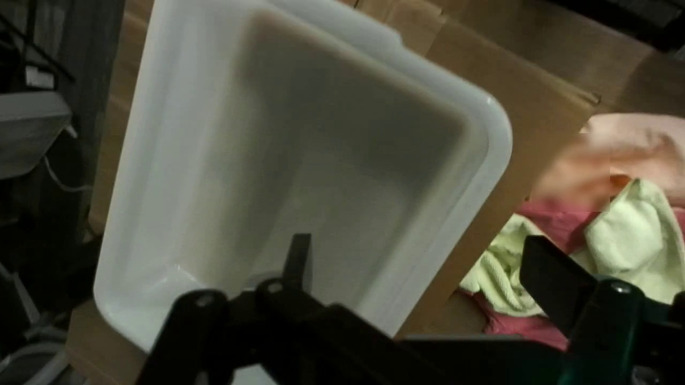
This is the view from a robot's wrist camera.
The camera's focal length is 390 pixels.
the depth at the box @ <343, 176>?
around 379 millimeters
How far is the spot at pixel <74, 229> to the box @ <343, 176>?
around 2157 millimeters
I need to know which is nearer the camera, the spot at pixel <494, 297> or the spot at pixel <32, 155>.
the spot at pixel <494, 297>
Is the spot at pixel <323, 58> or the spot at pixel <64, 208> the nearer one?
the spot at pixel <323, 58>
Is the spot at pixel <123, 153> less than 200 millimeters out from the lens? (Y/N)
N
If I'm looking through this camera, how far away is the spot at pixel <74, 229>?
around 2021 millimeters
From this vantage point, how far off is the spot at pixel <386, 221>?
around 377 millimeters
